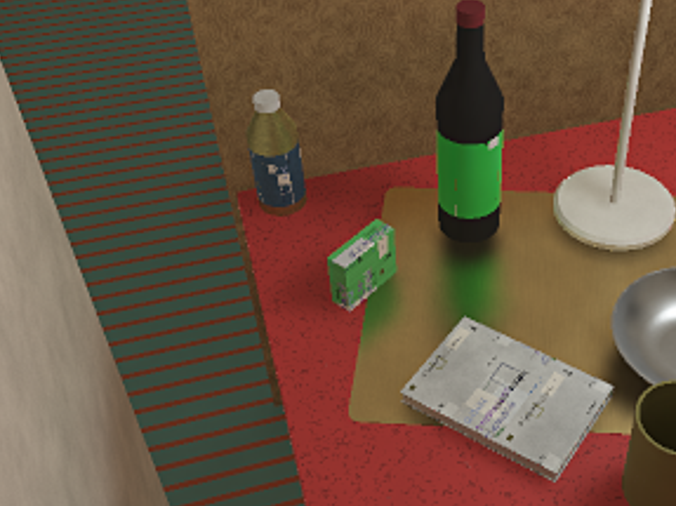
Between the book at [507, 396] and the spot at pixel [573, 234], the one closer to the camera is the book at [507, 396].
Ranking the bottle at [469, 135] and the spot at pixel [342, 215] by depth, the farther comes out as the spot at pixel [342, 215].
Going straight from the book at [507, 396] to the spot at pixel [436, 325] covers 13.6 centimetres.
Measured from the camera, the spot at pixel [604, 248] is 115.1 centimetres away.
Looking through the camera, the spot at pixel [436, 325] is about 109.5 centimetres away.
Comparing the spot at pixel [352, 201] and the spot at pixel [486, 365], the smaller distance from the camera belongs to the spot at pixel [486, 365].
